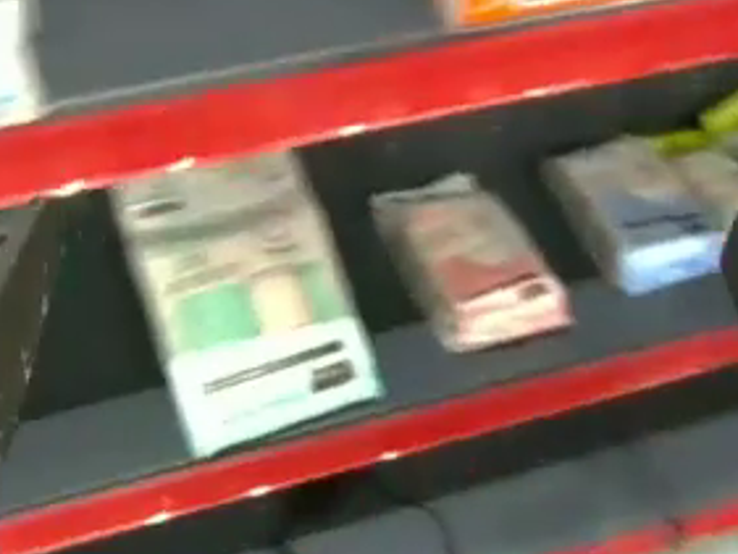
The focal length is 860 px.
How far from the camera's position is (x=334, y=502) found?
1.14m

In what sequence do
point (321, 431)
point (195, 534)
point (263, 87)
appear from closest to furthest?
point (263, 87), point (321, 431), point (195, 534)

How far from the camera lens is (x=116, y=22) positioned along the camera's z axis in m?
0.49

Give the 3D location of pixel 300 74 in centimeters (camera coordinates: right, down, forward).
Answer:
(-3.7, -10.9, 46.4)

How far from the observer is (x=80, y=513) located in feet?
2.42

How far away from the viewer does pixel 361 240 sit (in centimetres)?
92.2

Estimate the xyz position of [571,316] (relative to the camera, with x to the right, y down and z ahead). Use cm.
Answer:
(19.9, 3.9, 86.8)

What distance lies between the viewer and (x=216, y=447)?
749 millimetres

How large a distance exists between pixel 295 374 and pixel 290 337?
33 millimetres

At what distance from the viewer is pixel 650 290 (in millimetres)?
896

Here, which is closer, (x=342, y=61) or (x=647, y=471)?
(x=342, y=61)

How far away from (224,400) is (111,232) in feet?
0.81

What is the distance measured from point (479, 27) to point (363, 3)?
6.7 centimetres

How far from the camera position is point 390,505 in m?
1.14

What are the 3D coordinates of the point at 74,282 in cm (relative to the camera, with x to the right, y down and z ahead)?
(-29.8, 0.5, 86.2)

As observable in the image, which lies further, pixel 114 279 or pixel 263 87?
pixel 114 279

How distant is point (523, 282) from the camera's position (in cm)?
84.3

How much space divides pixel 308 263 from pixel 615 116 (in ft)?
1.45

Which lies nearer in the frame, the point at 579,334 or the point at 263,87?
the point at 263,87

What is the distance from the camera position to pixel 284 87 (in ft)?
1.53

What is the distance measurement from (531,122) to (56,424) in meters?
0.60

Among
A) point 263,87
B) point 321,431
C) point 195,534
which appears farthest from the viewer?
point 195,534

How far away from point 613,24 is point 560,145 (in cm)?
52.1
